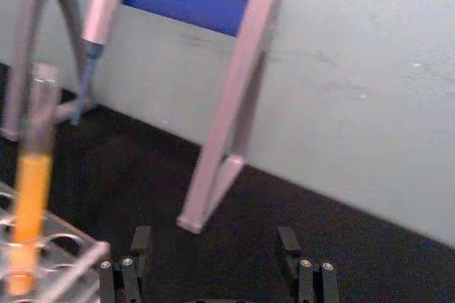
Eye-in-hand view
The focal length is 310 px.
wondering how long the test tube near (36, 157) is 0.17 m
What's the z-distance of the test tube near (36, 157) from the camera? 0.21 m
